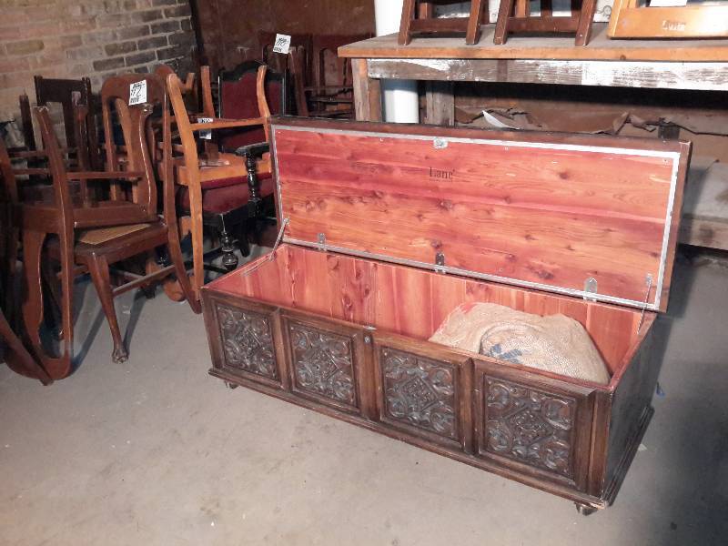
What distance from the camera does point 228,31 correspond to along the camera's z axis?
538 centimetres

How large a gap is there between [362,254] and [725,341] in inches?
53.8

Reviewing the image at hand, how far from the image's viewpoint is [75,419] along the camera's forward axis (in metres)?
2.25

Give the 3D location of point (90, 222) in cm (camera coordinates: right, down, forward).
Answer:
(-101, -19, 251)

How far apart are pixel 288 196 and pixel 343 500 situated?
1.08 metres

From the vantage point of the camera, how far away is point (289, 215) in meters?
2.43

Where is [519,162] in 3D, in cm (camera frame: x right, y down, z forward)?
(43, -31, 189)

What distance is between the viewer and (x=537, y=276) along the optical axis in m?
1.98

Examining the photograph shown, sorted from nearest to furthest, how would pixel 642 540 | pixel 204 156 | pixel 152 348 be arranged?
pixel 642 540 → pixel 152 348 → pixel 204 156

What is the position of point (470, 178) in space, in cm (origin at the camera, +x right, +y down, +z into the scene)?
(31, -27, 199)

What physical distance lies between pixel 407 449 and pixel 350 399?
0.74ft

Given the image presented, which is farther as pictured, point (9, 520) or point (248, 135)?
point (248, 135)

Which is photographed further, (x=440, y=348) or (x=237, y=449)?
(x=237, y=449)

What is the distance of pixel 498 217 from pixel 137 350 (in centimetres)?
153

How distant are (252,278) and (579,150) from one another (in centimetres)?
114

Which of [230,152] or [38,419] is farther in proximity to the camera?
[230,152]

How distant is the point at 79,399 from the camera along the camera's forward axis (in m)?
2.37

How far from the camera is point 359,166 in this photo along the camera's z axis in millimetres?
2186

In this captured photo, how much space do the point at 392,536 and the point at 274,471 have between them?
42cm

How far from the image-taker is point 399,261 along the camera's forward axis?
2.23m

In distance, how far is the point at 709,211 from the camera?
2250 millimetres

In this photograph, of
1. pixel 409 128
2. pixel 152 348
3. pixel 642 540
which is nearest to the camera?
pixel 642 540

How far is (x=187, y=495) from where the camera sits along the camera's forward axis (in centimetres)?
188
